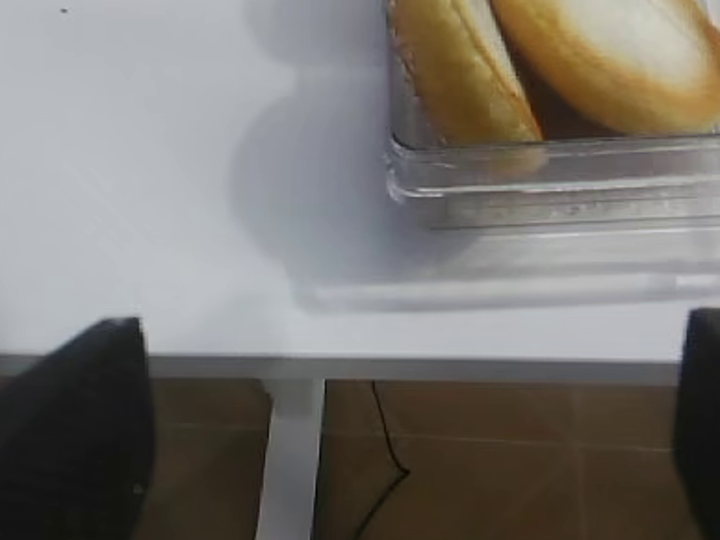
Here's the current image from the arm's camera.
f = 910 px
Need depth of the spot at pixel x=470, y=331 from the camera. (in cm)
Maybe 28.5 cm.

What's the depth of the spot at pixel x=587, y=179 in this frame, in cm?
About 26.4 cm from the camera.

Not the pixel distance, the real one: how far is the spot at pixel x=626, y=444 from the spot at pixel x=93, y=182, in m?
Straight line: 0.940 m.

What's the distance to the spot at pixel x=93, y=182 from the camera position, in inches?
Looks like 12.9 in.

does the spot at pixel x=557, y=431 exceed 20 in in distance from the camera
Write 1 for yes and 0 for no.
1

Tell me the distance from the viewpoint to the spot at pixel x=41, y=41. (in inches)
Roughly 14.4 in.

